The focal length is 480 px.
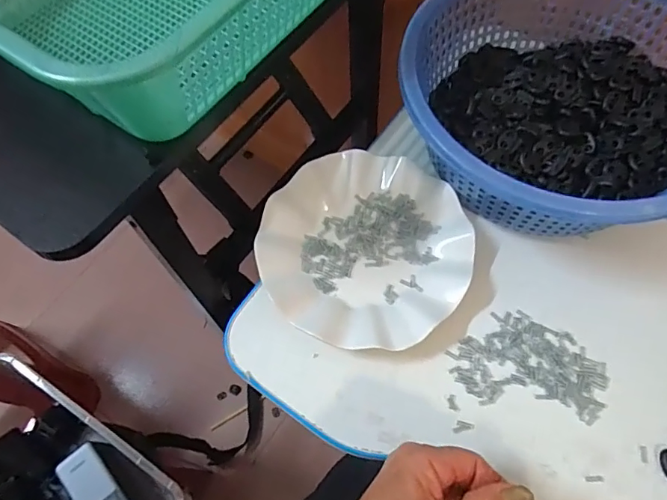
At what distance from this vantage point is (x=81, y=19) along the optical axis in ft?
1.451

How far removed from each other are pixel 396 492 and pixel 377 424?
3.77 inches

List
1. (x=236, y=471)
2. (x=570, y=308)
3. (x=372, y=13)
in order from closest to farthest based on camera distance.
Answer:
(x=570, y=308), (x=372, y=13), (x=236, y=471)

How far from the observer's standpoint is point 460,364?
0.389 m

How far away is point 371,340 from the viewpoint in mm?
380

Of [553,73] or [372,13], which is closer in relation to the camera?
[553,73]

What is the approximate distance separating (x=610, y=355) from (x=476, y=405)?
118 mm

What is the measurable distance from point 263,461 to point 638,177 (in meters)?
0.844

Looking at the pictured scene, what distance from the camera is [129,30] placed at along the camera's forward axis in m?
0.442

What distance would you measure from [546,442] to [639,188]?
0.698 ft

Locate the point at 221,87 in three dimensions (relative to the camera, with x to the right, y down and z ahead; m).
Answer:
(-0.086, -0.125, 0.372)

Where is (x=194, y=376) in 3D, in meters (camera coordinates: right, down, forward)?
(-0.388, 0.351, 1.347)

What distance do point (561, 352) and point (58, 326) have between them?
3.722ft

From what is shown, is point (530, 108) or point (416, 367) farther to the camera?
point (530, 108)

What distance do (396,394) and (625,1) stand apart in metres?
0.419

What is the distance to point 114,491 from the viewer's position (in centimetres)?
61.5

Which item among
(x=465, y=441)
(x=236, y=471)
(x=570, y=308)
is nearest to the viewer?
(x=465, y=441)

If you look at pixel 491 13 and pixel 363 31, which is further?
pixel 363 31

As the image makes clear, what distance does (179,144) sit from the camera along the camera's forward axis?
0.374 meters

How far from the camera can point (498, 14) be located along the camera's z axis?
48.5cm

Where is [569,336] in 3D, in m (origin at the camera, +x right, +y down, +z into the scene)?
(0.191, 0.070, 0.393)

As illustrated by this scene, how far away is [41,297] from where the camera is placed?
1137 mm

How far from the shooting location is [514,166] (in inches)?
15.66
